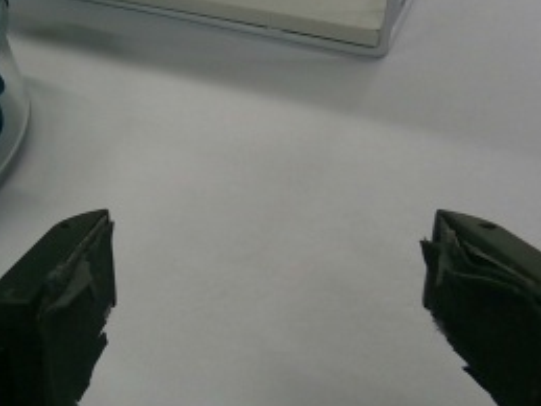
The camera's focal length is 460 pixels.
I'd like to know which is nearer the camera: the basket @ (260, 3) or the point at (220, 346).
The point at (220, 346).
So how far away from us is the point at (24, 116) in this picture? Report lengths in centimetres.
22.5 centimetres.
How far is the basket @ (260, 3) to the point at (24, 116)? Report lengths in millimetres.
139 millimetres.
